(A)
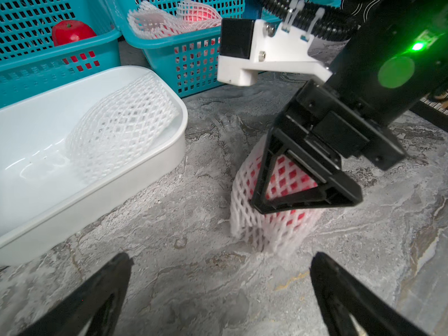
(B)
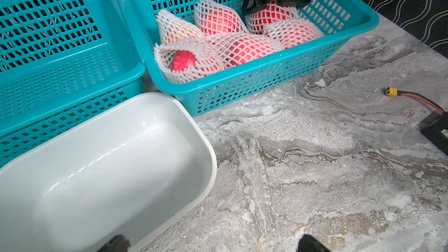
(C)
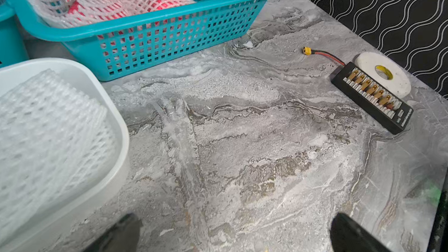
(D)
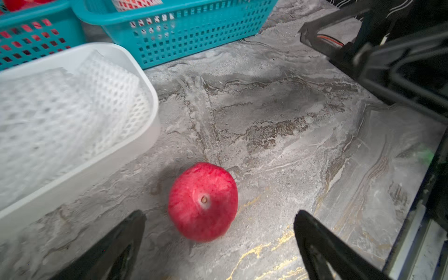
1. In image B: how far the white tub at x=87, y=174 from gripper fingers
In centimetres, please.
roughly 25.0 cm
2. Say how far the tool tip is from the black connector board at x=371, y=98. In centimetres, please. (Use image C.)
I estimate 38.1 cm.
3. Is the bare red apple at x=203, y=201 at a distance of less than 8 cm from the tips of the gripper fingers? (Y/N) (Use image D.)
Y.
